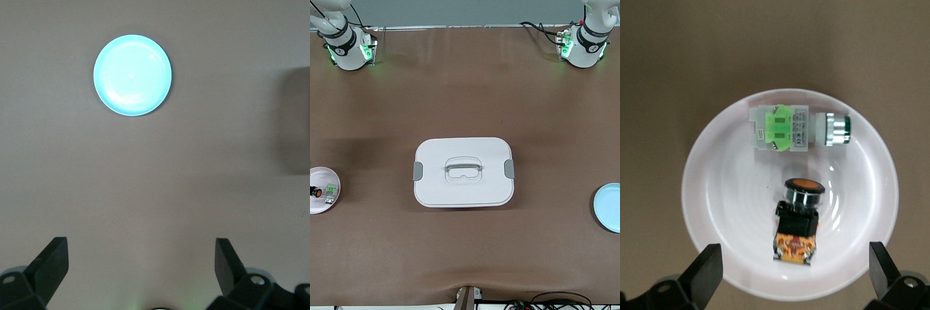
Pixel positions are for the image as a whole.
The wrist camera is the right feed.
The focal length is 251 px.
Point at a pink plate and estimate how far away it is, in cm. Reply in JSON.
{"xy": [720, 193], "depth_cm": 23.0}
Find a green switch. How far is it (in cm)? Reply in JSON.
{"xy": [798, 129], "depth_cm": 20.1}
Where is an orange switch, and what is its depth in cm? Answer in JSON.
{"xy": [799, 219], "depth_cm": 21.0}
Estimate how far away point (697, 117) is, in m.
0.227
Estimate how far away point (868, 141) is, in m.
0.220
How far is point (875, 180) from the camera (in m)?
0.227
